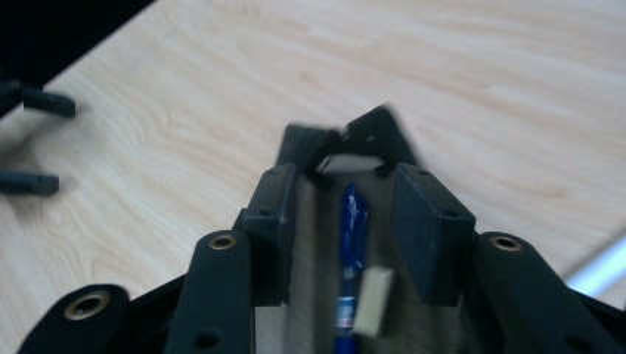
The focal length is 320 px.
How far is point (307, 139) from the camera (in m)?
0.173
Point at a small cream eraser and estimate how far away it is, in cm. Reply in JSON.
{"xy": [377, 276], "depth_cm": 18.8}
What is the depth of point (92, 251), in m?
0.241
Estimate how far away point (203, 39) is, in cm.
35.2
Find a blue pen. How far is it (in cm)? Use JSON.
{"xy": [353, 238], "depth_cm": 20.1}
